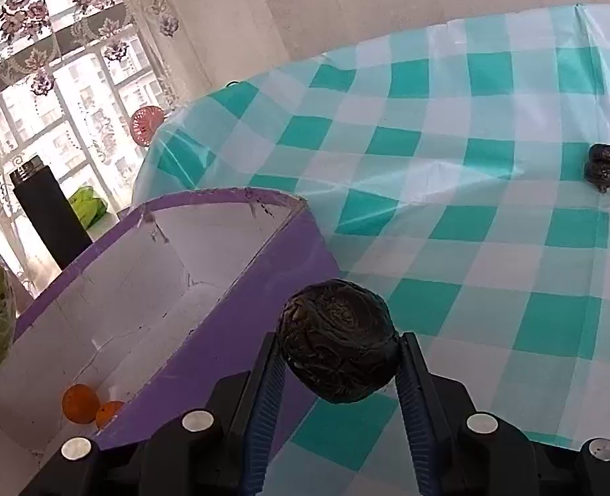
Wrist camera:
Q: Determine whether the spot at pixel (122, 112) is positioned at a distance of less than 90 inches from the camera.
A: yes
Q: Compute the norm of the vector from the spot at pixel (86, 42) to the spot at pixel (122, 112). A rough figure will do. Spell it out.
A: thirteen inches
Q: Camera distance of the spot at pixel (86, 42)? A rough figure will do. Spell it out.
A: thirty-seven inches
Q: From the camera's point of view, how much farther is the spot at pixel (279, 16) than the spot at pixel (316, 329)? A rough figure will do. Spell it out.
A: twenty-eight inches
